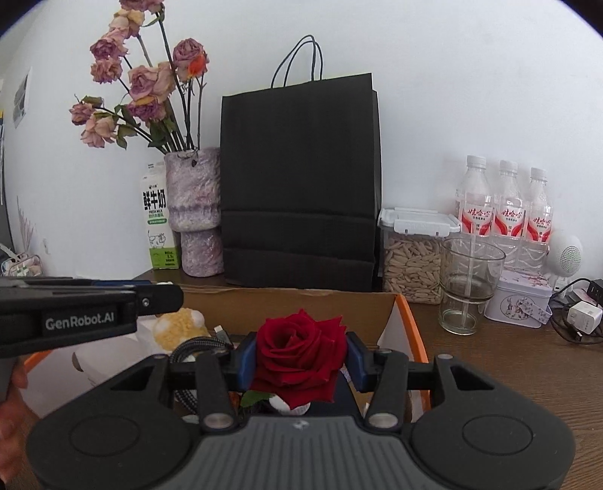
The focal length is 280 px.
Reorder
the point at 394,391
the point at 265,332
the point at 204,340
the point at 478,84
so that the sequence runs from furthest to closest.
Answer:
the point at 478,84
the point at 204,340
the point at 265,332
the point at 394,391

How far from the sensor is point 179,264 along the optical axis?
57.0 cm

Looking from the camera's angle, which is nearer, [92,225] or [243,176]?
[243,176]

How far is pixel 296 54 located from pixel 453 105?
29.4 centimetres

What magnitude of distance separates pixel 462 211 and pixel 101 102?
2.402ft

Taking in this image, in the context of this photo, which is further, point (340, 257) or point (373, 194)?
point (340, 257)

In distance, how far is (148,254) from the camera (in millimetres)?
717

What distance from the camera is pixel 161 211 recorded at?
52.3 cm

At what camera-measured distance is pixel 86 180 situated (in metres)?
0.73

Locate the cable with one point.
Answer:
(196,347)

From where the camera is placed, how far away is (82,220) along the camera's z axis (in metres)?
0.81

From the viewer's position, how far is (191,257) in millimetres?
511

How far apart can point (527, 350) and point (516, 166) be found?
286 millimetres

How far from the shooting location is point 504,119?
13.05 inches

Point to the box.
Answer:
(294,305)

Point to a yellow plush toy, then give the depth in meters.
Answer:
(181, 328), 0.255 meters

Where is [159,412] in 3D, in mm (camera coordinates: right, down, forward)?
(-33, 33, 54)

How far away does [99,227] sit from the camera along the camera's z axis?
0.78m

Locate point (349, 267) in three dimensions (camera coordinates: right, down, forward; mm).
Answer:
(68, -7, 404)

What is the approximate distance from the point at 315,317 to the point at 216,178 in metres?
0.32
